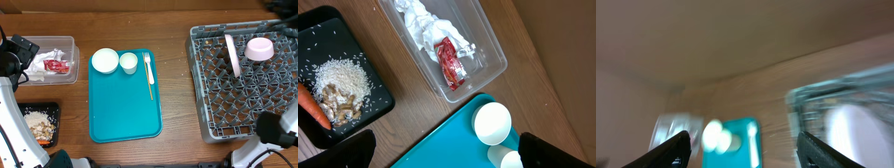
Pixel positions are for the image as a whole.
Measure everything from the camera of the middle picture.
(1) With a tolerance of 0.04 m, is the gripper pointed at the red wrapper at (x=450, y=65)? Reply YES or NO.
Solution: NO
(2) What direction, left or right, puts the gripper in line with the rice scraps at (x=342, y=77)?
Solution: left
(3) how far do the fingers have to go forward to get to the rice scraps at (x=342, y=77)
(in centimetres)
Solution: 25.4
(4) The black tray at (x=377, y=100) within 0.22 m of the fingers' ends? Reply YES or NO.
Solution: NO
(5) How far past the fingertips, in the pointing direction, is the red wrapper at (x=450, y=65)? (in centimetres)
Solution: 31.4
